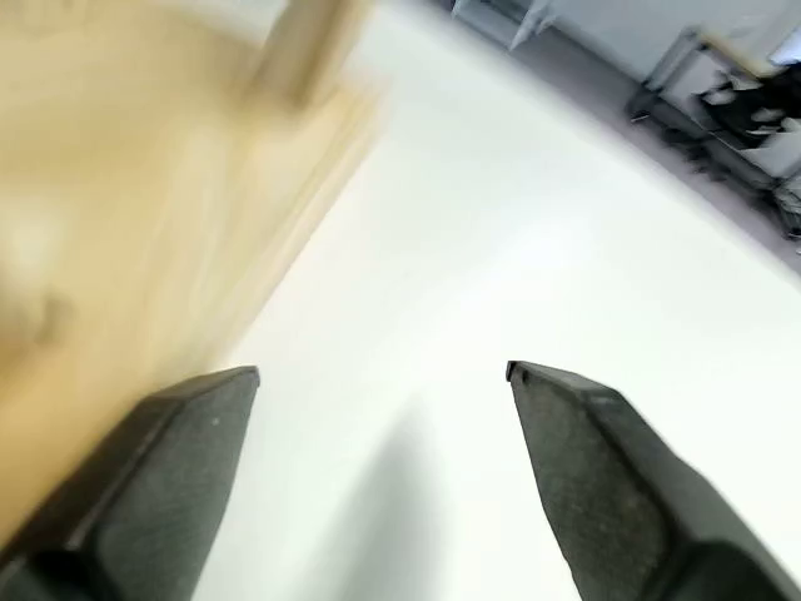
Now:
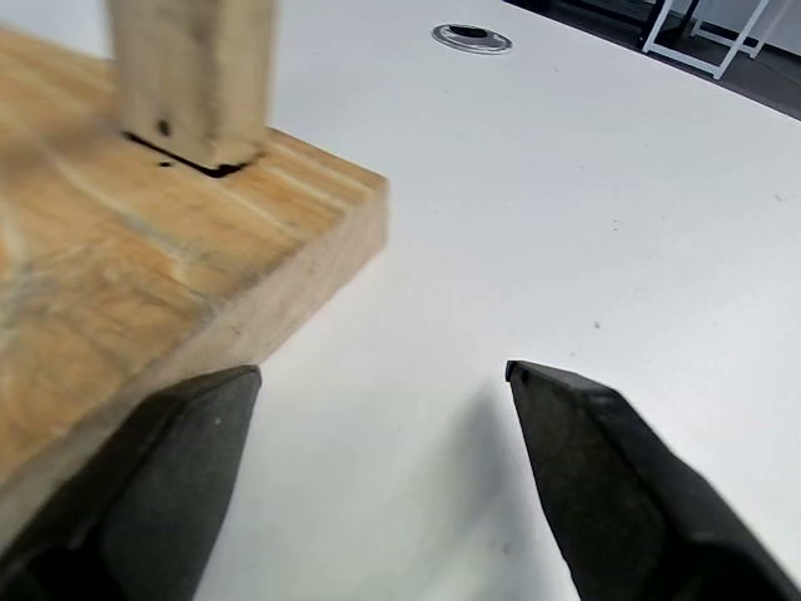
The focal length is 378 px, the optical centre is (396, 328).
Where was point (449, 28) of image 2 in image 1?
out of view
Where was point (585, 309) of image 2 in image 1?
[397, 286]
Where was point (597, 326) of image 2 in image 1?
[406, 300]
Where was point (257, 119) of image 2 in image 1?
moved
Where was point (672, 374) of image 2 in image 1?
[458, 336]
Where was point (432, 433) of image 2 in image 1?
[266, 411]
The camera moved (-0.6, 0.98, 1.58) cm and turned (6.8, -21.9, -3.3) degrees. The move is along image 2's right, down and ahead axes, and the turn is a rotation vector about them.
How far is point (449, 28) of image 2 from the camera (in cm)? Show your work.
Same point in image 1: out of view, so can't triangulate
Estimated depth ≈ 30.8 cm
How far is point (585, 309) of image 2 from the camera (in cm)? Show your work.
Same point in image 1: (397, 286)
Lens distortion: small
With the camera's turn undone = (397, 286) rotated by (-6.8, 21.9, 3.3) degrees = (550, 335)
Parallax in x = 550 - 585 = -35 px
Pixels from centre = 550 - 396 = 154 px
Depth = (focal length · move right - pixels from centre · move ahead) / parallax = (378 · (-0.6) - 154 · 1.58) / (-35) = (-226.8 - 243.32) / (-35) = -470.12 / (-35) = 13.4 cm
